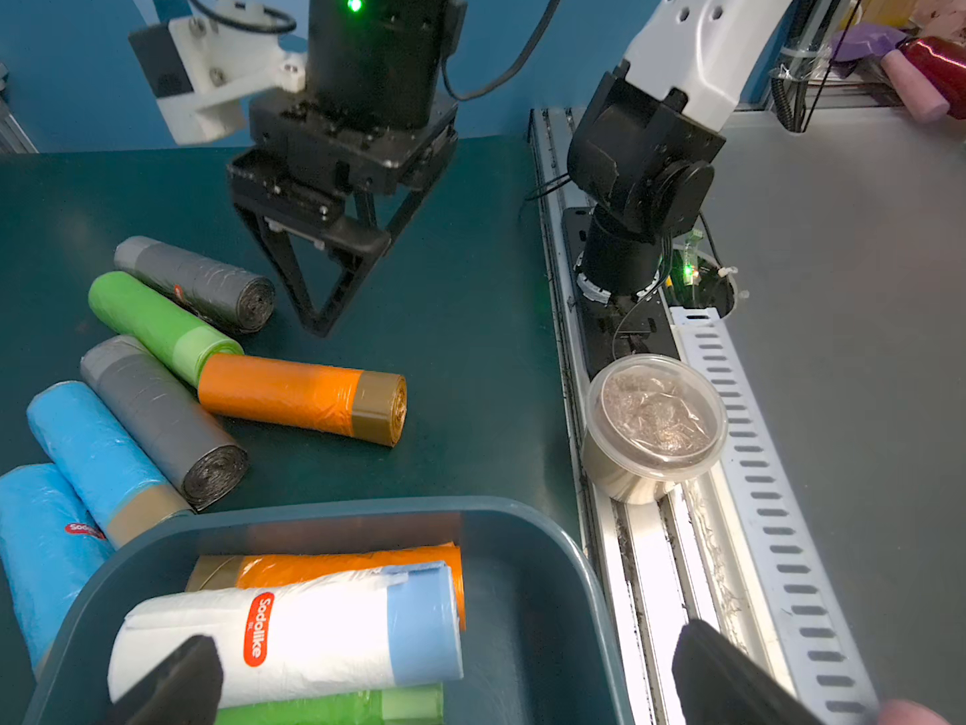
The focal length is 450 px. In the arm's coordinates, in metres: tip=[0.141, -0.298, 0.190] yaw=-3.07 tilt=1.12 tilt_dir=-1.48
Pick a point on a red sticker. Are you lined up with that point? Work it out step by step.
Red sticker: pixel (258, 614)
Where the gripper would land if lowered straight down: (448, 686)
Gap right in the image ≈ -0.078 m
Gap up in the image ≈ 0.023 m
Image right, in the arm's axes = (cos(yaw), sin(yaw)) = (cos(-3.07), sin(-3.07)) = (-0.997, -0.072)
Image up, in the arm's axes = (-sin(yaw), cos(yaw)) = (0.072, -0.997)
Move = gap right * image right + gap up * image up = -0.078 * (-0.997, -0.072) + 0.023 * (0.072, -0.997) = (0.079, -0.017) m
Target = tip + move = (0.141, -0.298) + (0.079, -0.017) = (0.220, -0.315) m
Distance to move = sqrt(0.079^2 + (-0.017)^2) = 0.081 m
Lined up (within 0.02 m)? 0.081 >= 0.02, so no
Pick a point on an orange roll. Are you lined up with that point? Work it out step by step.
Orange roll: pixel (347, 402)
Where the gripper would land if lowered straight down: (448, 686)
Gap right in the image ≈ -0.066 m
Gap up in the image ≈ 0.154 m
Image right, in the arm's axes = (cos(yaw), sin(yaw)) = (cos(-3.07), sin(-3.07)) = (-0.997, -0.072)
Image up, in the arm's axes = (-sin(yaw), cos(yaw)) = (0.072, -0.997)
Move = gap right * image right + gap up * image up = -0.066 * (-0.997, -0.072) + 0.154 * (0.072, -0.997) = (0.077, -0.149) m
Target = tip + move = (0.141, -0.298) + (0.077, -0.149) = (0.218, -0.447) m
Distance to move = sqrt(0.077^2 + (-0.149)^2) = 0.168 m
Lined up (within 0.02 m)? 0.168 >= 0.02, so no
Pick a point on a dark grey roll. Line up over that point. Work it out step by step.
Dark grey roll: pixel (178, 433)
Where the gripper would land if lowered straight down: (448, 686)
Gap right in the image ≈ -0.173 m
Gap up in the image ≈ 0.133 m
Image right, in the arm's axes = (cos(yaw), sin(yaw)) = (cos(-3.07), sin(-3.07)) = (-0.997, -0.072)
Image up, in the arm's axes = (-sin(yaw), cos(yaw)) = (0.072, -0.997)
Move = gap right * image right + gap up * image up = -0.173 * (-0.997, -0.072) + 0.133 * (0.072, -0.997) = (0.182, -0.120) m
Target = tip + move = (0.141, -0.298) + (0.182, -0.120) = (0.323, -0.418) m
Distance to move = sqrt(0.182^2 + (-0.120)^2) = 0.218 m
Lined up to begin with (within 0.02 m)? 0.218 >= 0.02, so no
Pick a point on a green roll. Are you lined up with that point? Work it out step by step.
Green roll: pixel (129, 307)
Where the gripper would land if lowered straight down: (448, 686)
Gap right in the image ≈ -0.253 m
Gap up in the image ≈ 0.245 m
Image right, in the arm's axes = (cos(yaw), sin(yaw)) = (cos(-3.07), sin(-3.07)) = (-0.997, -0.072)
Image up, in the arm's axes = (-sin(yaw), cos(yaw)) = (0.072, -0.997)
Move = gap right * image right + gap up * image up = -0.253 * (-0.997, -0.072) + 0.245 * (0.072, -0.997) = (0.270, -0.226) m
Target = tip + move = (0.141, -0.298) + (0.270, -0.226) = (0.411, -0.524) m
Distance to move = sqrt(0.270^2 + (-0.226)^2) = 0.352 m
Lined up (within 0.02 m)? 0.352 >= 0.02, so no
